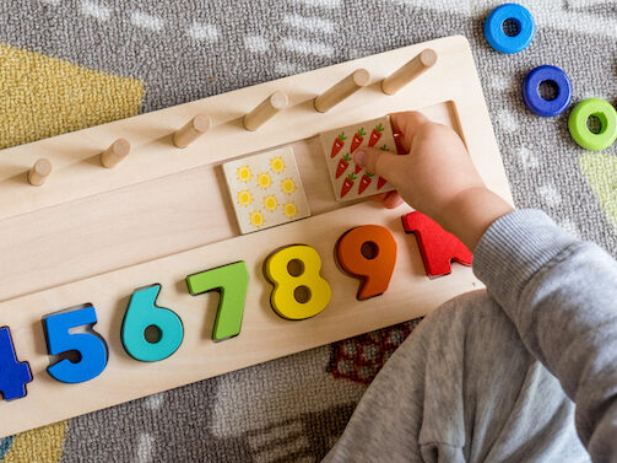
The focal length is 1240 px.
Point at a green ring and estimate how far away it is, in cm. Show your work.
Pixel: (583, 124)
Edges: (577, 106), (612, 144)
Size in the image = √((612 − 577)² + (144 − 106)²) = 52 px
Physical size ≈ 2.9 cm
Distance = focal length × physical size ÷ size in the image = 1240 × 2.9 ÷ 52 = 69.2 cm
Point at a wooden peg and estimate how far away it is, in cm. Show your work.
Pixel: (410, 71)
Edges: (383, 91), (437, 53)
Size in the image = √((437 − 383)² + (91 − 53)²) = 66 px
Physical size ≈ 3.2 cm
Distance = focal length × physical size ÷ size in the image = 1240 × 3.2 ÷ 66 = 60.1 cm
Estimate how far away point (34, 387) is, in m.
0.615
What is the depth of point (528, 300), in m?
0.566
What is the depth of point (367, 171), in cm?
64.0
